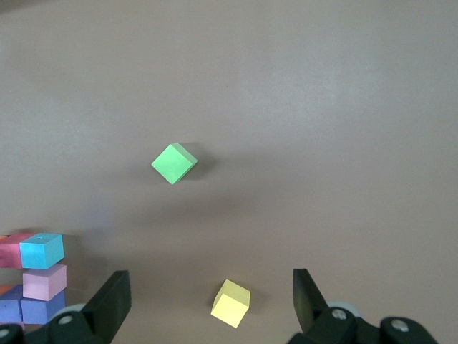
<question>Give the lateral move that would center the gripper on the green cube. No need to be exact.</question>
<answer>Left 0.10 m.</answer>
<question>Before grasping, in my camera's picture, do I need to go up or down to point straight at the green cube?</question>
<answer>Up.</answer>
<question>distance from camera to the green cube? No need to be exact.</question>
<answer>Approx. 0.54 m.</answer>
